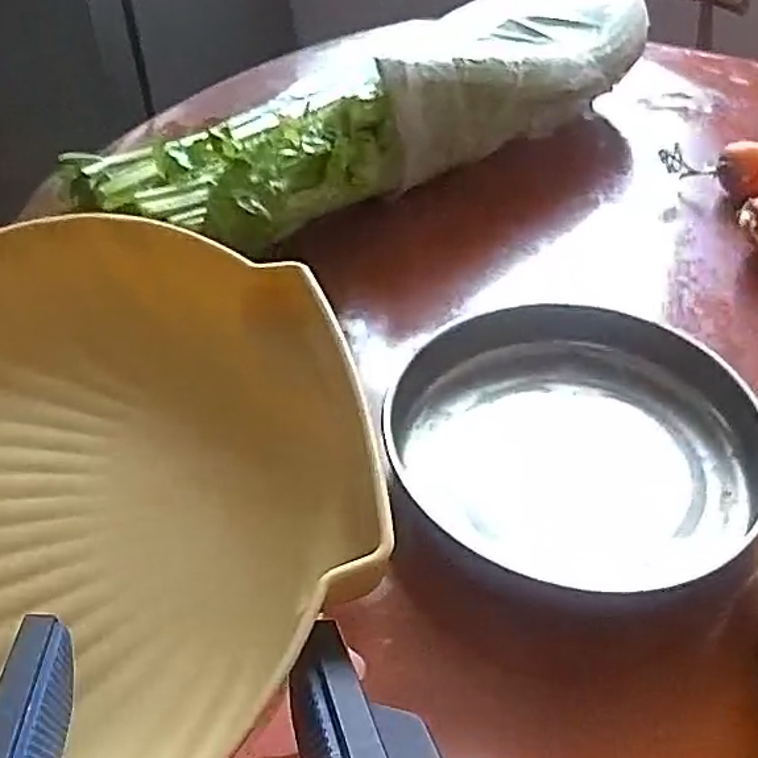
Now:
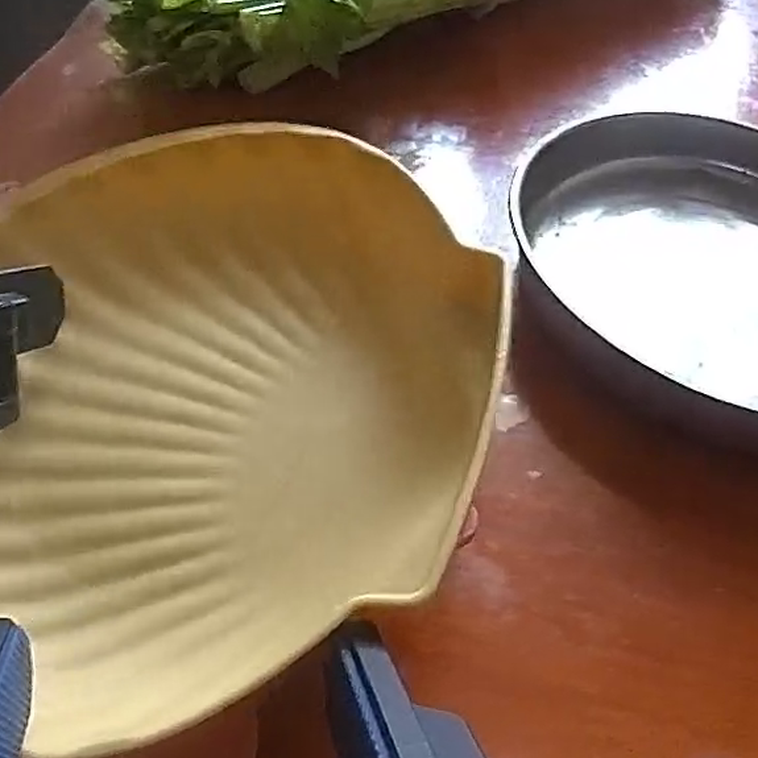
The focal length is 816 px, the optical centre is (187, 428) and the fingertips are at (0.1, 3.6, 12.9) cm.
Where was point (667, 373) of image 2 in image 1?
[506, 563]
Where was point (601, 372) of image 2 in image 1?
[453, 557]
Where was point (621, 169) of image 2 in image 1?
[496, 359]
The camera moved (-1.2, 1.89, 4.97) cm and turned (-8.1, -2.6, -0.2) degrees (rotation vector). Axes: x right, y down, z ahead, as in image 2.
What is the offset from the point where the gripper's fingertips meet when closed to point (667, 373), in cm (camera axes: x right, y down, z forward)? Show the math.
In image 1: (506, 563)
Lens distortion: too large to triangulate
Depth ≈ 15.9 cm
Right of the camera ≈ 10.7 cm
Down from the camera ≈ -1.2 cm
From the fingertips = (right, down, depth) − fingertips = (10.7, -1.2, 15.9) − (0.1, 3.6, 12.9) = (10.6, -4.8, 3.0) cm
If I closed now, would that point be between the fingertips? no
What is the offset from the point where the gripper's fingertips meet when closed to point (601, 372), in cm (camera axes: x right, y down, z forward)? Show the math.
In image 1: (453, 557)
Lens distortion: too large to triangulate
Depth ≈ 18.0 cm
Right of the camera ≈ 10.1 cm
Down from the camera ≈ -1.4 cm
From the fingertips = (right, down, depth) − fingertips = (10.1, -1.4, 18.0) − (0.1, 3.6, 12.9) = (10.0, -5.0, 5.1) cm
If I closed now, would that point be between the fingertips? no
